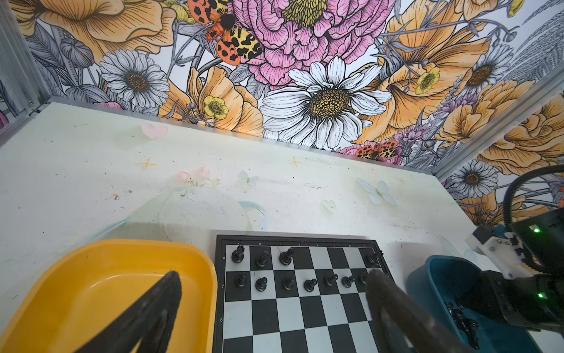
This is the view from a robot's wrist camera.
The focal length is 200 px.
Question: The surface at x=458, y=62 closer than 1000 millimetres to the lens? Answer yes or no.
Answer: yes

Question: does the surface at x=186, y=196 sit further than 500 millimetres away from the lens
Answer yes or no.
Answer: no

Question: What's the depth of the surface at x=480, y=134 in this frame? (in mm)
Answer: 657 millimetres

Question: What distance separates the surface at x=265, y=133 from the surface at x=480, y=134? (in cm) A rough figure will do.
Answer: 72 centimetres

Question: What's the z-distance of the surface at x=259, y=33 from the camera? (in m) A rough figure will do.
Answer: 0.40 metres

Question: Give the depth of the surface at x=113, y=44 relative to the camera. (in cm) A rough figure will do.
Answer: 38 centimetres

